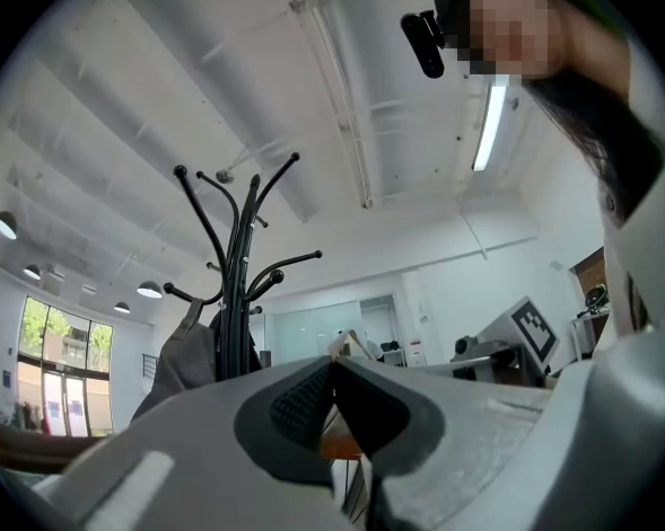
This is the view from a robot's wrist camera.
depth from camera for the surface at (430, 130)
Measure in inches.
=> 65.2 in or so.
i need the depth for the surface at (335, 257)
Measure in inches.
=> Estimated at 103.7 in.
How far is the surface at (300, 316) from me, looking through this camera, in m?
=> It's roughly 4.318 m from the lens.
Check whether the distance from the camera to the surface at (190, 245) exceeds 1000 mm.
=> yes
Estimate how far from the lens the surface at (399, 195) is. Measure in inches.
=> Roughly 107.5 in.
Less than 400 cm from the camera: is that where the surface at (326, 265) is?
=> yes
